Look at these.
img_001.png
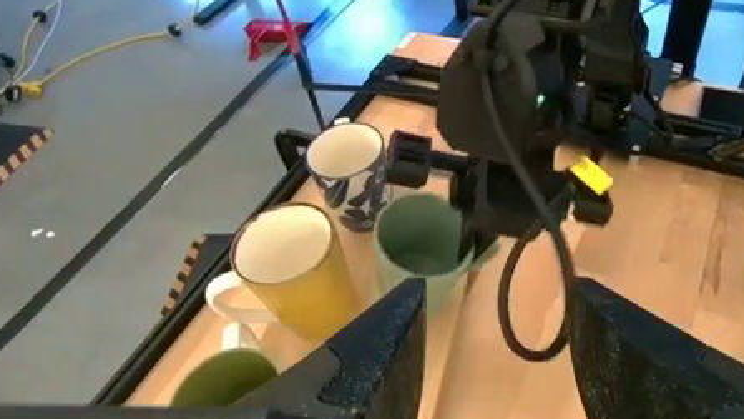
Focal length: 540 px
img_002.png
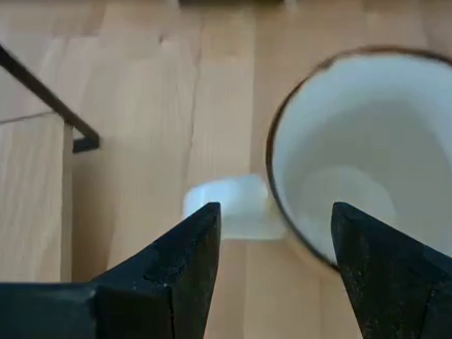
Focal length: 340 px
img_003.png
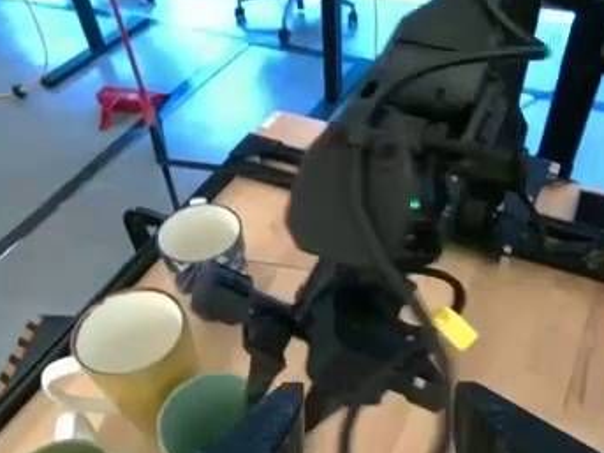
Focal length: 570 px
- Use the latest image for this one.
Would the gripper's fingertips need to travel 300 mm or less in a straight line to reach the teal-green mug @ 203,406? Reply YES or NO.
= NO.
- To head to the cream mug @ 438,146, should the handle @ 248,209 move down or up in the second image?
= up
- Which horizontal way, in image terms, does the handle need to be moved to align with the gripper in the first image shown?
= right
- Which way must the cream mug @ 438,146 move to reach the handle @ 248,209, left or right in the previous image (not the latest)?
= left
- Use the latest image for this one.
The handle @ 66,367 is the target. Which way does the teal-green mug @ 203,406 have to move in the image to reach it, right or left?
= left
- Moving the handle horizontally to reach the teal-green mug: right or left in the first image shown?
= right
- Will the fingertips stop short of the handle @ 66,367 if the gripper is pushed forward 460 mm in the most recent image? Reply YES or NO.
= NO.
